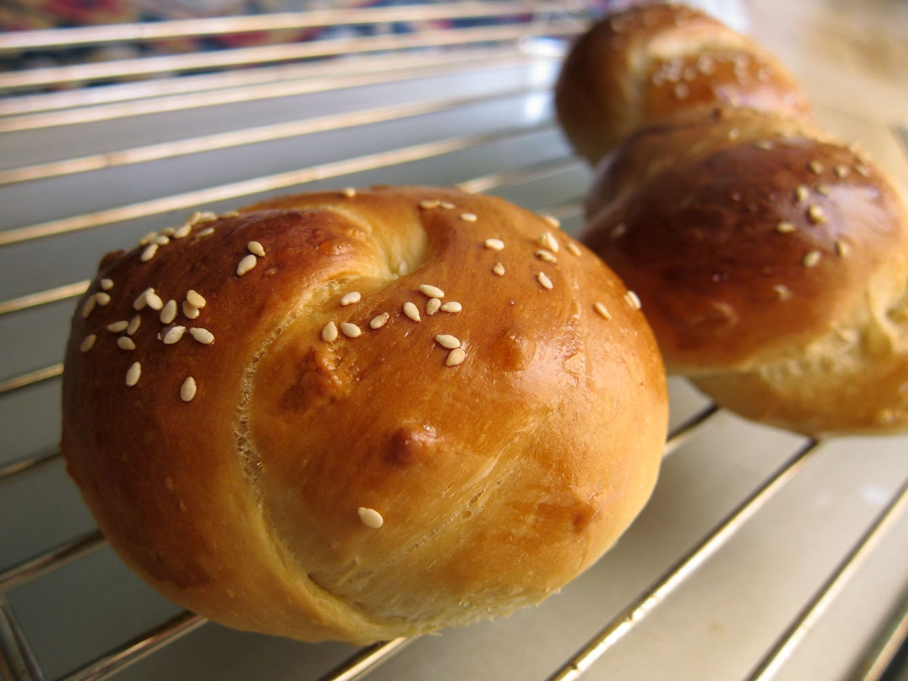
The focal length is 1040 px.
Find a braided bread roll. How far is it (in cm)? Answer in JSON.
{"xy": [362, 410], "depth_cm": 12.6}
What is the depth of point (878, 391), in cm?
17.0
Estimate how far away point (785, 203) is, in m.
0.168
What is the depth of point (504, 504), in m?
0.130
